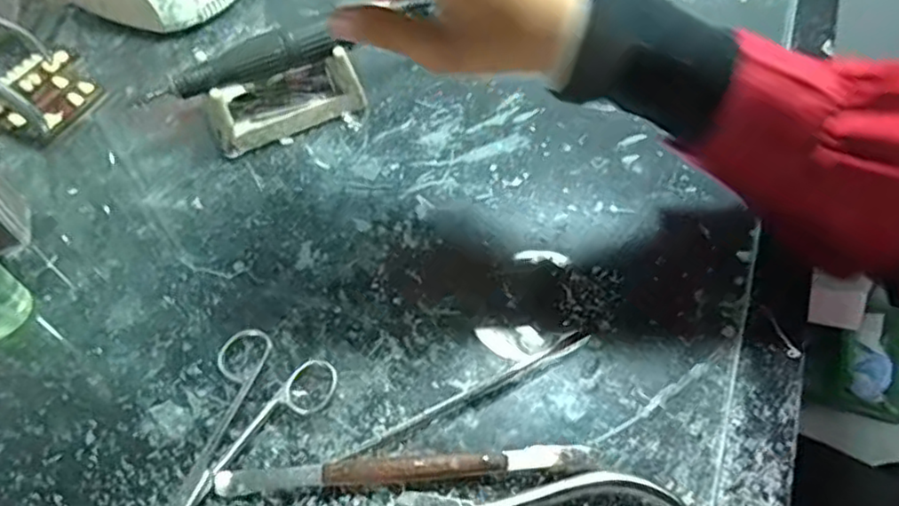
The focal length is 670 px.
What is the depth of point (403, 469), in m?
0.304
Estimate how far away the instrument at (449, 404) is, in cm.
33.0
